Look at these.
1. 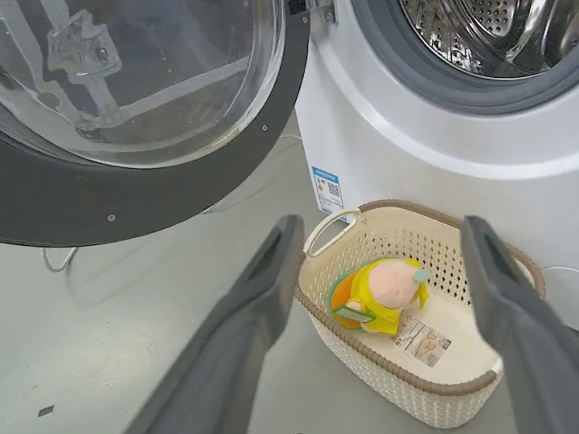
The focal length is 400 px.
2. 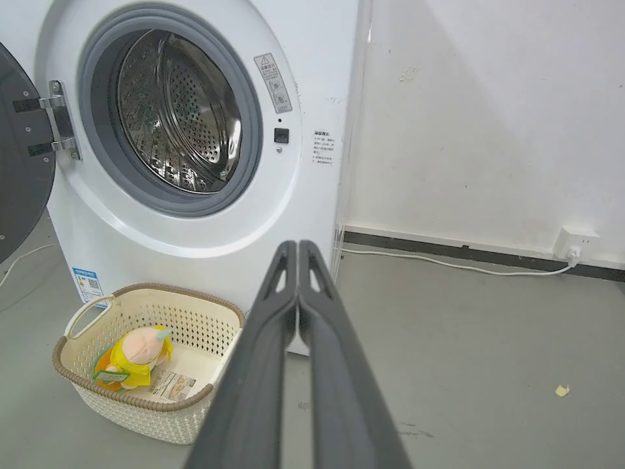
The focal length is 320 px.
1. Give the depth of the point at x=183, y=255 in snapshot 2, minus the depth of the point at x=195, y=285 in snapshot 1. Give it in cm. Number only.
-19
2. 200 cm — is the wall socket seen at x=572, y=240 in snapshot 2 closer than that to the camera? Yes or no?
yes
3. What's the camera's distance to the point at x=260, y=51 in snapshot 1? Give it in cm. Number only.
53
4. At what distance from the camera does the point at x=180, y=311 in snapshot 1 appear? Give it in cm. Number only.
75
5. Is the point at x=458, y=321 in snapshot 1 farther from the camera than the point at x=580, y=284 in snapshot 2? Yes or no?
no
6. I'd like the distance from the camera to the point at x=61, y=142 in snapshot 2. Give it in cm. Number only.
54
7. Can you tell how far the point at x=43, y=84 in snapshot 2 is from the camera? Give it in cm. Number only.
51
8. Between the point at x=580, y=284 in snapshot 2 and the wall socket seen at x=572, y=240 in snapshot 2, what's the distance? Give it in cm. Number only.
16
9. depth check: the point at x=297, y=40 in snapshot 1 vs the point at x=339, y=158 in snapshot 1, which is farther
point at x=339, y=158 in snapshot 1
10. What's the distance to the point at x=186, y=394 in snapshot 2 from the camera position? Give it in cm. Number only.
60
